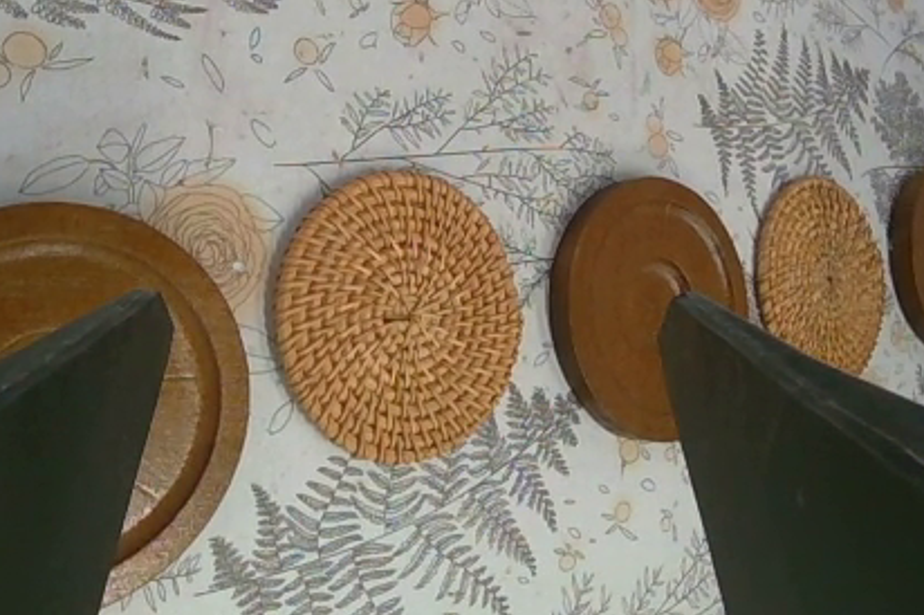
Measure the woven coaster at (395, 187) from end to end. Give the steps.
True span ~ 9.8 cm
Endpoints: (361, 178), (430, 457)
Span in the image = sqrt((430 - 361)**2 + (457 - 178)**2) = 287 px
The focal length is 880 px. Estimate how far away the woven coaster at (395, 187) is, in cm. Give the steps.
Distance from the camera = focal length * true span / span in the image = 880 * 9.8 / 287 = 30.0 cm
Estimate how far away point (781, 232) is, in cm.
42.5
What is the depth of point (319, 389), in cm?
27.6
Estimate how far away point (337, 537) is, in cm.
28.0
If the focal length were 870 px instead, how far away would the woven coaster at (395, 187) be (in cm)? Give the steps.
Distance from the camera = focal length * true span / span in the image = 870 * 9.8 / 287 = 29.7 cm
